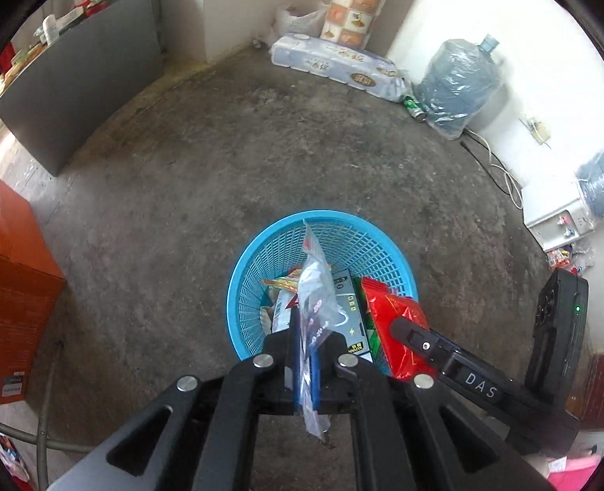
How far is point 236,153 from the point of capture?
56.4 centimetres

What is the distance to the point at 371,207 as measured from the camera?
589mm

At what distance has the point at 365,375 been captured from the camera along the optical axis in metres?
0.068

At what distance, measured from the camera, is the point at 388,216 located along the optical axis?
0.592 meters

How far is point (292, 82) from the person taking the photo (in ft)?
2.266

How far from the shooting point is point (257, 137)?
23.21 inches

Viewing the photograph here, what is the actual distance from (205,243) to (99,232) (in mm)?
299

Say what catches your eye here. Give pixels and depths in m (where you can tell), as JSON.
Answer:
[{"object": "grey cabinet", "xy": [80, 81]}, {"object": "blue basket", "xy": [244, 282], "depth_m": 0.280}, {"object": "tissue pack", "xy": [335, 69], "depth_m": 0.688}, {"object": "clear plastic bag", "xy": [313, 302]}, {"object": "bare concrete floor", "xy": [206, 180], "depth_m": 0.528}]

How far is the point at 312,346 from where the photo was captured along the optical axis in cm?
9.0

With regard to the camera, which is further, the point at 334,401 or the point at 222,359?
the point at 222,359

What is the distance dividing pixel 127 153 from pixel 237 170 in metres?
0.343

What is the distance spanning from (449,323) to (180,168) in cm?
80.6

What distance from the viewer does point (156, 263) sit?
1.485 feet

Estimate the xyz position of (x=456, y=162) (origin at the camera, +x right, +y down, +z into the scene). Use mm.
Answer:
(581, -320, 737)

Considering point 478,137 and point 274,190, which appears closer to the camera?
point 274,190

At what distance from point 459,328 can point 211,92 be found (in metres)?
1.025

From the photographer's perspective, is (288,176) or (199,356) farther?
(288,176)

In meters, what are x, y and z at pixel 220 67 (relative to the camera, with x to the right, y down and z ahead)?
(-0.295, -0.651, 0.668)
